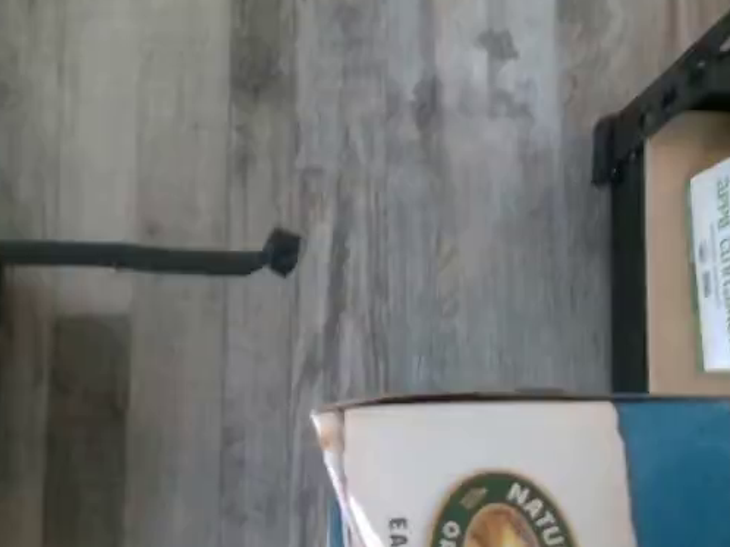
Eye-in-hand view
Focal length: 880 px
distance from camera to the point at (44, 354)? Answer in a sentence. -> The depth of the point at (44, 354) is 616 millimeters.
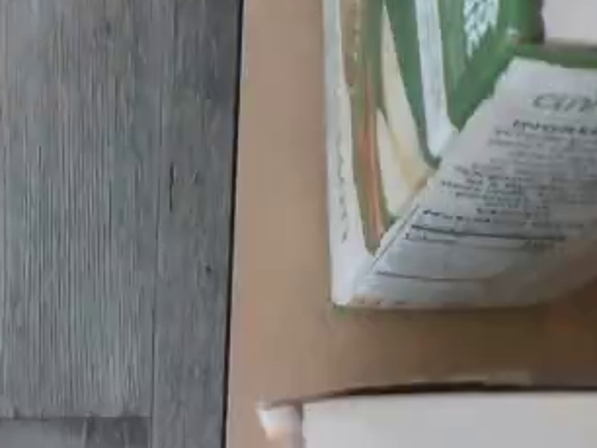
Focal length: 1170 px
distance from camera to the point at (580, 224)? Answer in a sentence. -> The depth of the point at (580, 224) is 230 millimeters.
